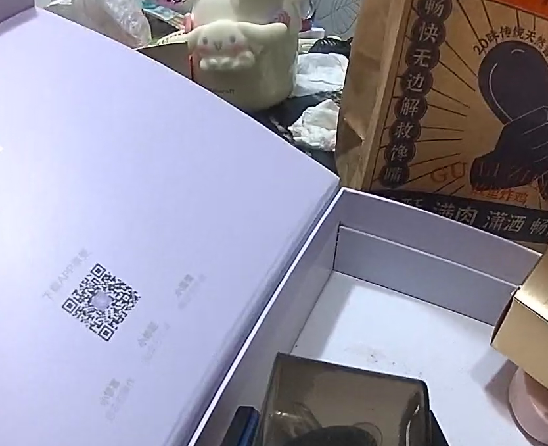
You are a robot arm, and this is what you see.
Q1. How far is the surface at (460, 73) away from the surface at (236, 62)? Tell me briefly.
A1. ~0.198 m

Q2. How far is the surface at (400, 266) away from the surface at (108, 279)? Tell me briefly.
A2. ~0.139 m

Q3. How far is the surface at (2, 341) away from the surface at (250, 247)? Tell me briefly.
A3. ~0.090 m

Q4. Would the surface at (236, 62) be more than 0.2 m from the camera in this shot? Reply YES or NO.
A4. YES

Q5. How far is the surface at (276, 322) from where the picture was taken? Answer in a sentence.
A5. Its depth is about 0.147 m.

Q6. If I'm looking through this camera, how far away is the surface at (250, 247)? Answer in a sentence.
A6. I'd estimate 0.145 m.

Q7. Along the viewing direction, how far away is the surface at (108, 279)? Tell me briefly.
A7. Estimated at 0.119 m.

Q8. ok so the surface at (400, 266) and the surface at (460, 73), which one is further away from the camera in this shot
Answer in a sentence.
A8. The surface at (400, 266) is more distant.

